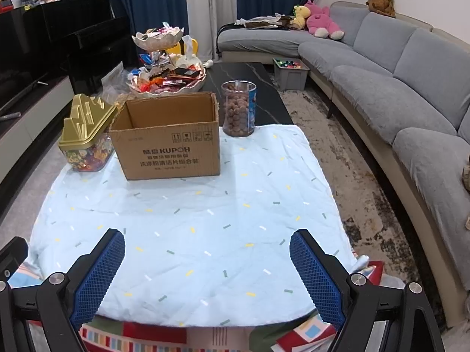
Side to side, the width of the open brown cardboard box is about 23.1 cm.
